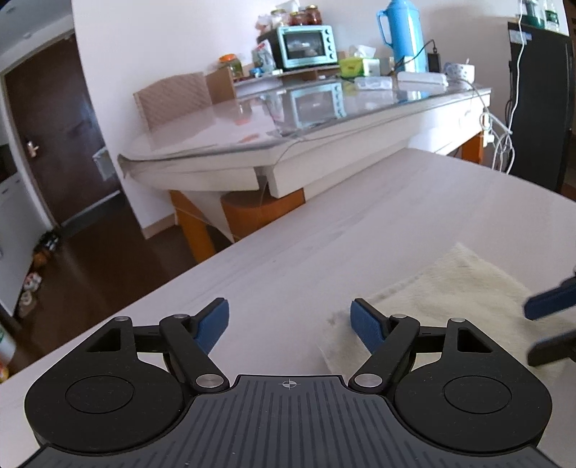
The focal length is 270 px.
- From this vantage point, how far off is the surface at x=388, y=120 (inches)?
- It's roughly 13.7in from the lens.
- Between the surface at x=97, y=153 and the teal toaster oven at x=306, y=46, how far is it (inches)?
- About 79.0in apart.
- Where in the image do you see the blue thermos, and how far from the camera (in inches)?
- x=401, y=36, 26.5in
